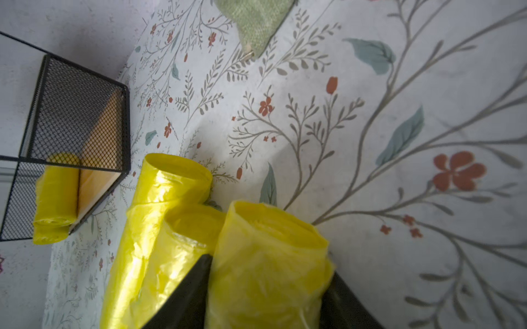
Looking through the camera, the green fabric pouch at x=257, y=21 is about 134 mm away.
